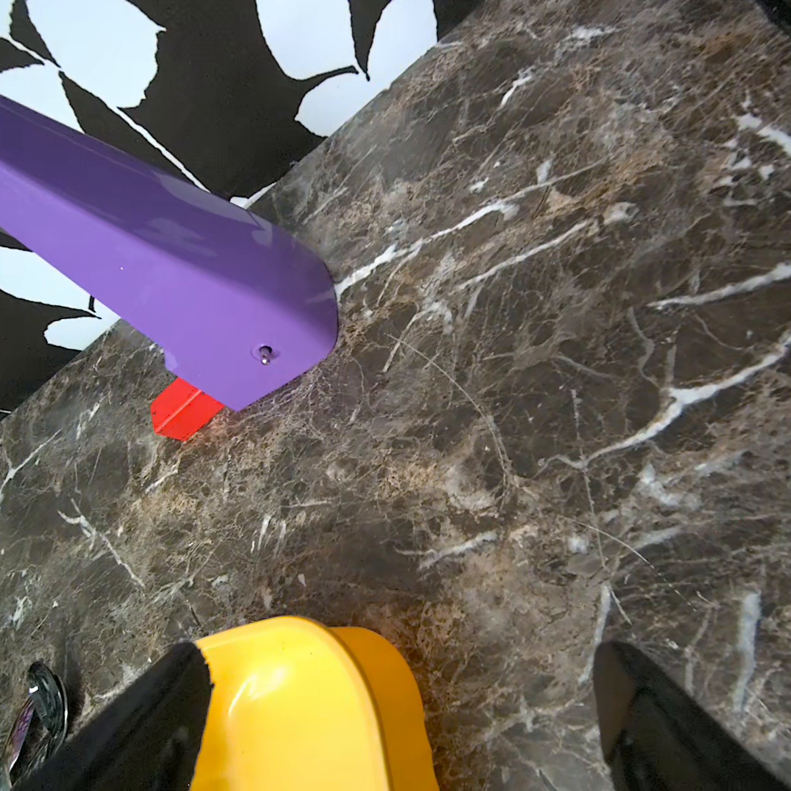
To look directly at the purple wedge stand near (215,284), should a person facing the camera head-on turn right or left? right
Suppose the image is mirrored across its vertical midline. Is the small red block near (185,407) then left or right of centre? right
